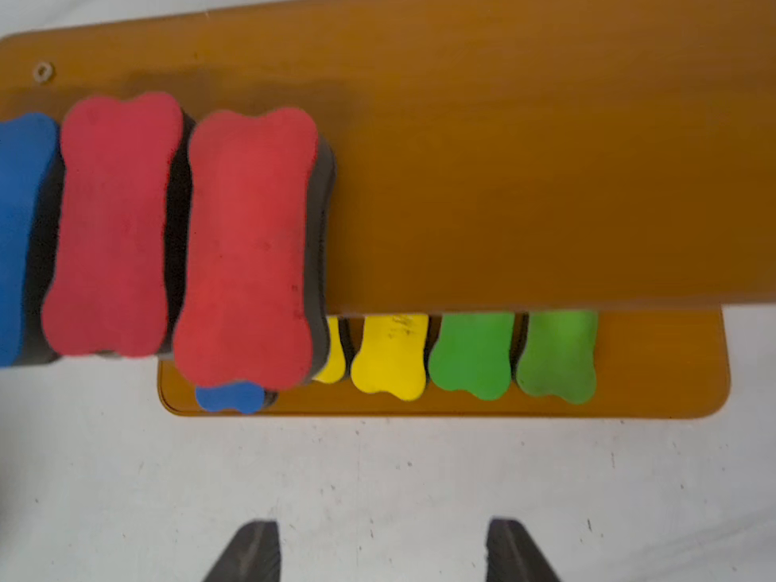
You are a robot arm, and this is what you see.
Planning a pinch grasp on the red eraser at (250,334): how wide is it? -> 3.7 centimeters
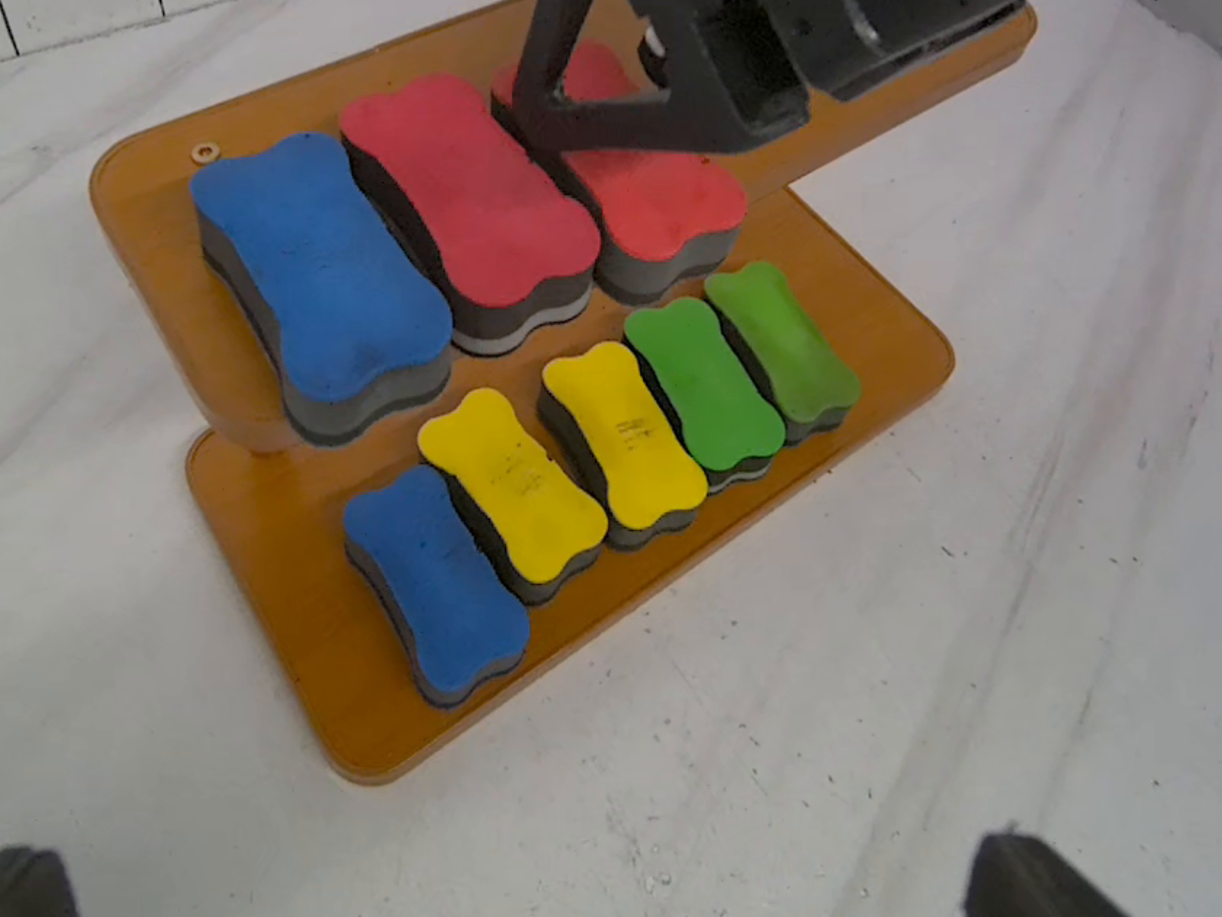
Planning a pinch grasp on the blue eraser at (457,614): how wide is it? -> 3.5 centimeters
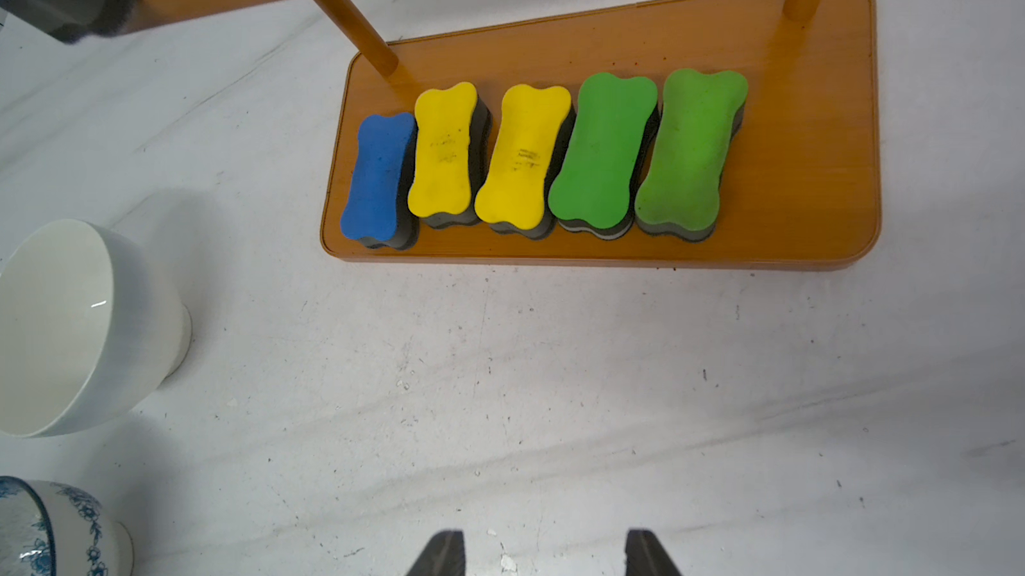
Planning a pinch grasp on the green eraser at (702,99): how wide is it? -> 3.1 centimeters
